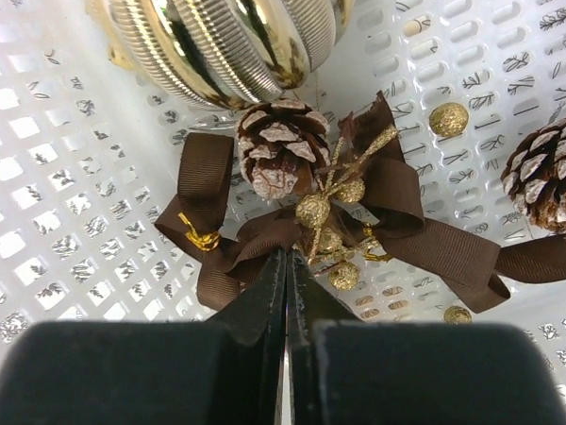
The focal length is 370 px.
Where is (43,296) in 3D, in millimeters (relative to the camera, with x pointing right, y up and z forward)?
(-77, -27, 120)

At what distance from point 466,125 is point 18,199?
0.564 feet

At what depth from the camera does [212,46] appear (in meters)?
0.092

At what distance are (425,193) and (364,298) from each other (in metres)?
0.065

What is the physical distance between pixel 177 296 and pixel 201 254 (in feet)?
0.089

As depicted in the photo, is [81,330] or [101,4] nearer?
[81,330]

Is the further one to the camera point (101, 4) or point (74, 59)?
point (74, 59)

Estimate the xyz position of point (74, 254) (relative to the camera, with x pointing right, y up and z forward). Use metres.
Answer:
(-0.075, -0.015, 0.132)

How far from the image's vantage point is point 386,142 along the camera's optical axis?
5.49 inches

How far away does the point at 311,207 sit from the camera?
0.448 ft

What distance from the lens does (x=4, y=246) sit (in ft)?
0.373

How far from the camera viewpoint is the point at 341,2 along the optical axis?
103 millimetres

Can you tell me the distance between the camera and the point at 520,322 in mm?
178

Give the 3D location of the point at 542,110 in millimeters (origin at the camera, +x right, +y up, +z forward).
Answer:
(108, 43, 150)

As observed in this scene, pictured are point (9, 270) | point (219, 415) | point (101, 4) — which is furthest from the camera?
point (9, 270)

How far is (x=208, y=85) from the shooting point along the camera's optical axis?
0.336 ft

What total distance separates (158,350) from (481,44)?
164mm

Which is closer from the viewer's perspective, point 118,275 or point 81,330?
point 81,330

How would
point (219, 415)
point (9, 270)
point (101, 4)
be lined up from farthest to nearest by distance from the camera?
point (9, 270) > point (101, 4) > point (219, 415)

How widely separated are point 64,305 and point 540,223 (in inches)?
6.86

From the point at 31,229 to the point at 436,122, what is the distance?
0.153m

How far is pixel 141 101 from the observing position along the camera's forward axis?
0.166 m

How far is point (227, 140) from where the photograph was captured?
16.1cm
